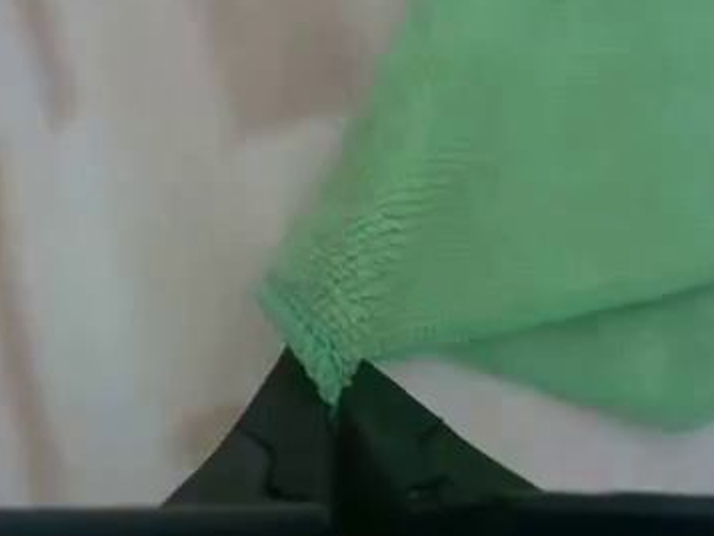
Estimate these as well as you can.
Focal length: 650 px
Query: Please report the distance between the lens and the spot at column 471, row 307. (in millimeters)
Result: 168 mm.
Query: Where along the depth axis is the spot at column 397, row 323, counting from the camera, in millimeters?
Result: 161 mm.
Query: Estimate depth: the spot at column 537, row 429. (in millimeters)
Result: 186 mm.
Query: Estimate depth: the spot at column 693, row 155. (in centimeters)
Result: 18.4 cm.
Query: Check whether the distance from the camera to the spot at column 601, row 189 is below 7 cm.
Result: No.
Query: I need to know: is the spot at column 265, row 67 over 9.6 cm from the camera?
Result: Yes.
